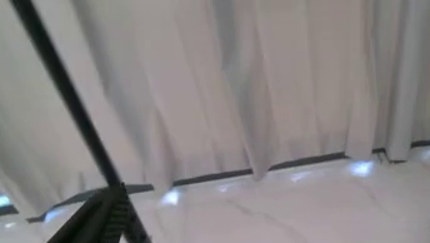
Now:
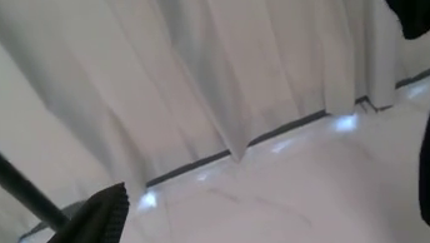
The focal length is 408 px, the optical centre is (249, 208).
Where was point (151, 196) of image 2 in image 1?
[175, 194]
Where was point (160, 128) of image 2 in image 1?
[197, 137]
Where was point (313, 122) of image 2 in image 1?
[332, 161]
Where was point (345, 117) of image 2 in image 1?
[361, 162]
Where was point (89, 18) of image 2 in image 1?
[161, 32]
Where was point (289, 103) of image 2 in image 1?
[313, 140]
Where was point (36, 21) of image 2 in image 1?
[118, 26]
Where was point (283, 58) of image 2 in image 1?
[315, 99]
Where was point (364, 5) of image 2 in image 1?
[393, 69]
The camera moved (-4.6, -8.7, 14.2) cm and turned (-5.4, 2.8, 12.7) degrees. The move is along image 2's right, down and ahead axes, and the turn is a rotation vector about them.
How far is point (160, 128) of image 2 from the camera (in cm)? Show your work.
Match in image 1: (197, 137)
Lens distortion: small
Corrected for the turn = (197, 137) rotated by (5.4, -2.8, -12.7) degrees = (156, 112)
Shift in y = 112 - 128 = -16 px
Pixels from centre = 112 - 208 = -96 px
Depth = (focal length × move down - pixels from centre × move ahead) / shift = (408 × (-8.7) - (-96) × 14.2) / (-16) = (-3549.6 - (-1363.2)) / (-16) = -2186.4 / (-16) = 136.7 cm
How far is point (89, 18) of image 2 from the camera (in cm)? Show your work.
Match in image 1: (161, 32)
Lens distortion: small
Corrected for the turn = (161, 32) rotated by (5.4, -2.8, -12.7) degrees = (92, 10)
Shift in y = 10 - 18 = -8 px, too small to triangulate
Depth by eye ≈ 102.1 cm
